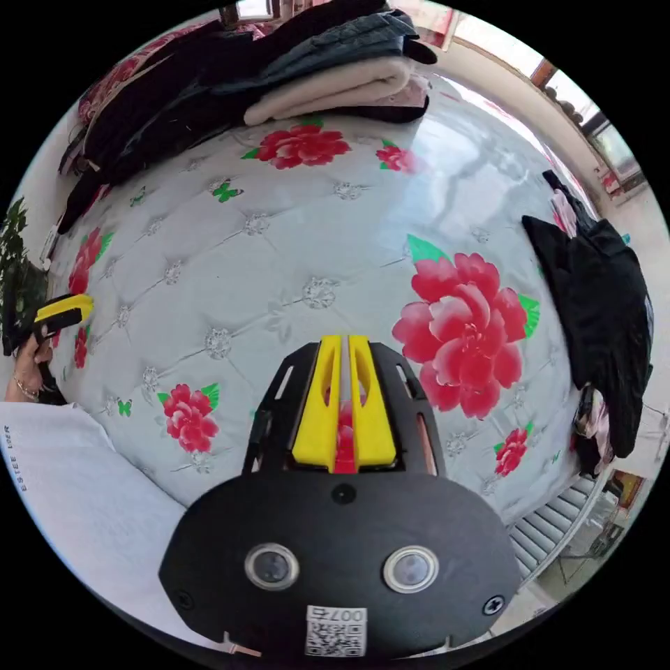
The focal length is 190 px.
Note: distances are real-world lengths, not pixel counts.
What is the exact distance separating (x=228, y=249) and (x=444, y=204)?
292 millimetres

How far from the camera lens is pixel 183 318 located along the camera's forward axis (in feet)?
0.619

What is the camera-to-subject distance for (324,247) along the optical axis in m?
0.200

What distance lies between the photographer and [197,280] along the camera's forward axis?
192 millimetres

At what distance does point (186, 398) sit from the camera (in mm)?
181

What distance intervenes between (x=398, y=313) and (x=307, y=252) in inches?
4.60

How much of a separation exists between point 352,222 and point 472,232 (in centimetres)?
17.4

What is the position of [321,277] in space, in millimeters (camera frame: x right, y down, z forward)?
(-16, -67, 197)

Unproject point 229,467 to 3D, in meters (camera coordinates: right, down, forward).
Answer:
(-0.123, 0.143, 0.177)

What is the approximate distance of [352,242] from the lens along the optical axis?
20.1 cm

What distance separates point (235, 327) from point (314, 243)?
125 mm

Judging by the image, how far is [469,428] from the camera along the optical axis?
0.192 m

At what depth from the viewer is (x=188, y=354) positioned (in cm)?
18.6

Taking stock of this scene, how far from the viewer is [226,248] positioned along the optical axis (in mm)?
196

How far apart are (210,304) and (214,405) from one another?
11.1 centimetres

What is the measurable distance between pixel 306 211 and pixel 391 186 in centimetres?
12.3

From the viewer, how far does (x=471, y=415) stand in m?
0.193

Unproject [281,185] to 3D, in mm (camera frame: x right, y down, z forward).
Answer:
(-73, -208, 205)
